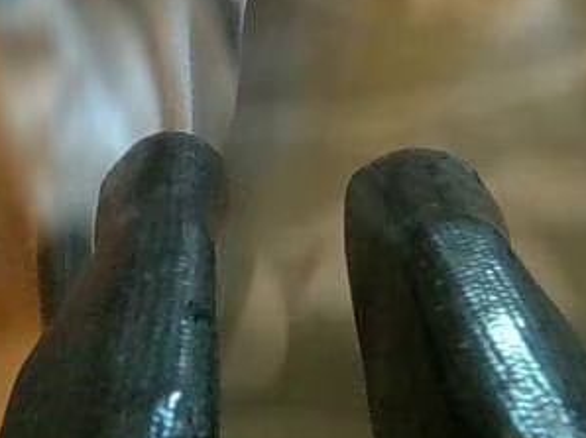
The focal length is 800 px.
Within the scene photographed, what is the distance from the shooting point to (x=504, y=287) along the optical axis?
68 millimetres

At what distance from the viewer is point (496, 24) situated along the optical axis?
208 millimetres

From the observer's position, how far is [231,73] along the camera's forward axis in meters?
0.176

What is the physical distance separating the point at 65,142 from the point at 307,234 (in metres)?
0.084

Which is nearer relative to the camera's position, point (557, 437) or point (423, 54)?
point (557, 437)

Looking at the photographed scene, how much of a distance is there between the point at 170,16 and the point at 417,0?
8.1 centimetres

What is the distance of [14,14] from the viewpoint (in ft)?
0.408

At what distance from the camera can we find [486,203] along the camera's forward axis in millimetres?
85

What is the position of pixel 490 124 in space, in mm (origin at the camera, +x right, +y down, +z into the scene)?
(49, -24, 204)

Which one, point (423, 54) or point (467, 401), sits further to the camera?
point (423, 54)

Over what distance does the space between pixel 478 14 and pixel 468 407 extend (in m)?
0.166

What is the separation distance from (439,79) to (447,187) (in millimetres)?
128

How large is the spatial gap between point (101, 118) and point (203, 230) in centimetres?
6.6

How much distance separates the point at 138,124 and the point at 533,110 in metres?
0.105

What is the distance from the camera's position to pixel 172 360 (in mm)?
62

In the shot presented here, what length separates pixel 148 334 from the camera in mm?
63

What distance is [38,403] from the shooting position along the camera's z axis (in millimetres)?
61

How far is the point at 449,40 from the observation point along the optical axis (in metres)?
0.209

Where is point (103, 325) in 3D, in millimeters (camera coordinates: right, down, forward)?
(-16, 9, 64)

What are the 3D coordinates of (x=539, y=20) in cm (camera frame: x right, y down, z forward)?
(6.4, -5.2, 20.7)
